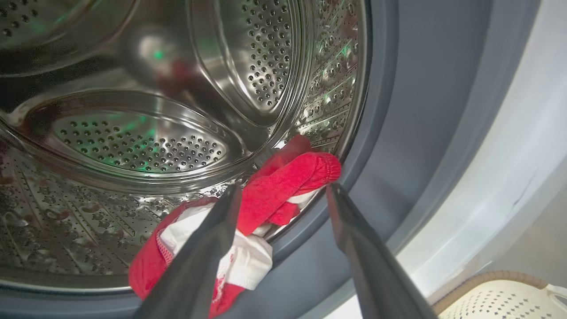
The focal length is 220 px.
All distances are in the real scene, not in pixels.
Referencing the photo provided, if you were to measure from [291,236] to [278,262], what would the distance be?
0.025 meters

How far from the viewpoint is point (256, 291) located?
0.586 feet

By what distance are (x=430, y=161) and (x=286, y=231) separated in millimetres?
129

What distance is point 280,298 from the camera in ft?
0.555

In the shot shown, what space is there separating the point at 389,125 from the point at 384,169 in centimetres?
3.6

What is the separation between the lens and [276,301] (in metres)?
0.169

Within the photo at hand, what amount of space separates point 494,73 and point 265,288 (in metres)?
0.203

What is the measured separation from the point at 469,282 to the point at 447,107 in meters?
0.278

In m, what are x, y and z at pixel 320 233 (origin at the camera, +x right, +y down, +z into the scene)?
(0.033, 0.055, 0.187)

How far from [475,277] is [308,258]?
26.3 cm

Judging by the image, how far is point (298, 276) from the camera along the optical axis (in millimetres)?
174

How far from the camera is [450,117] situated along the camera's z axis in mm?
128

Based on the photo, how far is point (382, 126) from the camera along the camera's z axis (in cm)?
17.8

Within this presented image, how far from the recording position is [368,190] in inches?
7.00

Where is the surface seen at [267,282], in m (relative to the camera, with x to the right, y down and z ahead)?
(-0.013, 0.094, 0.181)

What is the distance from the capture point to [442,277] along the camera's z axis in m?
0.183

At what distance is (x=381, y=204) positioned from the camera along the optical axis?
16.4 cm

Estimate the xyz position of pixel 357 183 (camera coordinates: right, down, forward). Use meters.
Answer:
(0.064, 0.012, 0.188)
